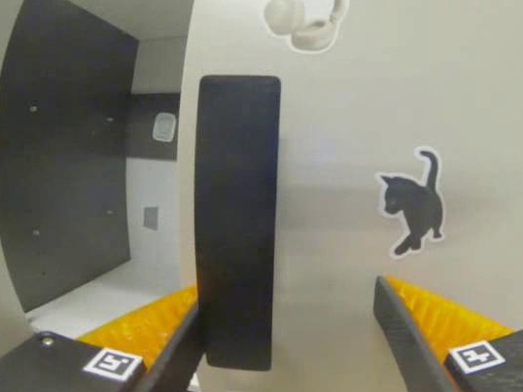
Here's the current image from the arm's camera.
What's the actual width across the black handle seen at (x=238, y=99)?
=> 2.9 cm wide.
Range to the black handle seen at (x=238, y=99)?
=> I'd estimate 10.8 cm.
